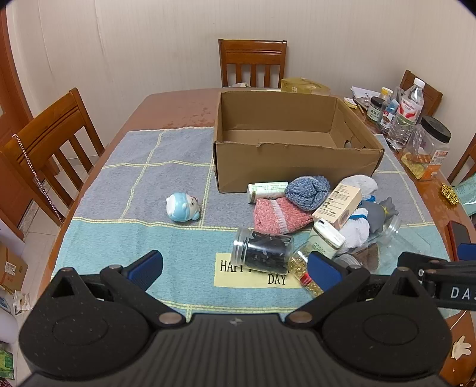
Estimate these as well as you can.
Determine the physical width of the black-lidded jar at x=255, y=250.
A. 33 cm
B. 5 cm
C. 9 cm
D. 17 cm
B
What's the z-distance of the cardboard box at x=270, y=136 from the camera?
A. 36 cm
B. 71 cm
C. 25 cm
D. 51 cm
D
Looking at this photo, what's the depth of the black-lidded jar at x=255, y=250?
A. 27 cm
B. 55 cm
A
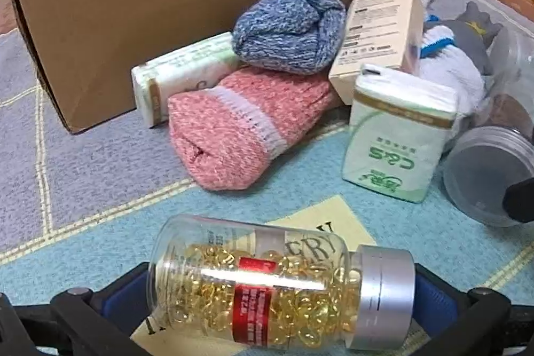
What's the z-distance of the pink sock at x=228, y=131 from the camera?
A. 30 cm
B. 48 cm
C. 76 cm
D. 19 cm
D
